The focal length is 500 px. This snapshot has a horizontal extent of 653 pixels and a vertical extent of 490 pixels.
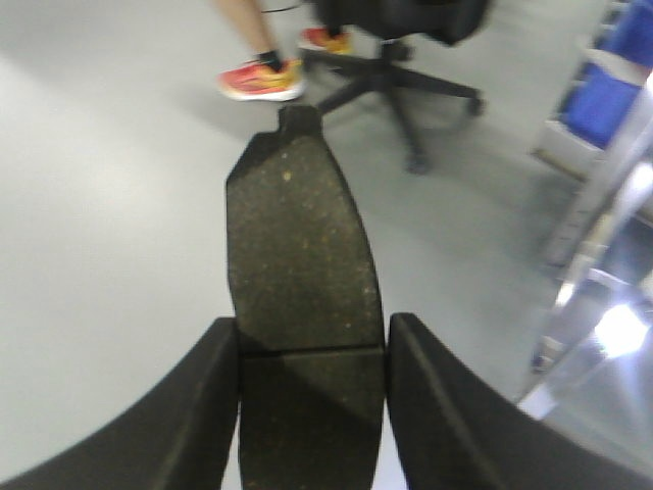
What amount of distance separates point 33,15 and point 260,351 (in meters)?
2.084

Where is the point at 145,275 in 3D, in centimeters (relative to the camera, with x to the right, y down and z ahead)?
(-37.8, 11.8, 113.3)

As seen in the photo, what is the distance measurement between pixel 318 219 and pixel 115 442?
0.185 feet

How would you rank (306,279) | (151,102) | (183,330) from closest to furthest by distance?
(306,279) → (183,330) → (151,102)

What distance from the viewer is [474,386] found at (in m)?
0.086

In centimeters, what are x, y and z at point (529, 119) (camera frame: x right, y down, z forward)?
(67.2, -32.1, 158.3)

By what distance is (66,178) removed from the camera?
1299mm

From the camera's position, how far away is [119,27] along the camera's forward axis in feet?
5.673

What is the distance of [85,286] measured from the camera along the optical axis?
1.127 metres

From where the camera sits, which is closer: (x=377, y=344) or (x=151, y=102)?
(x=377, y=344)

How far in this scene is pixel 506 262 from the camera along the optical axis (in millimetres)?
1252

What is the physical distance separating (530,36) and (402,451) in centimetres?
205.4

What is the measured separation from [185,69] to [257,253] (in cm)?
164.2

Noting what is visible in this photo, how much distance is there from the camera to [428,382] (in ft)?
0.292

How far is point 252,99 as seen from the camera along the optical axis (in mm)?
1608

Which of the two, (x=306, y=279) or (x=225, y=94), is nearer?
(x=306, y=279)

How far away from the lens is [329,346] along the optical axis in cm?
10.8

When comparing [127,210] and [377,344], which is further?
[127,210]

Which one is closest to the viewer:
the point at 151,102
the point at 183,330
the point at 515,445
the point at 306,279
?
the point at 515,445

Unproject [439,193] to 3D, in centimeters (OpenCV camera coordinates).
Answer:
(34.0, -7.9, 136.8)

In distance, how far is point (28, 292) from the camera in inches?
43.86

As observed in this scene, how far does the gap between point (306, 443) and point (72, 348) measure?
106.0cm

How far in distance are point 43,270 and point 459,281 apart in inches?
37.68
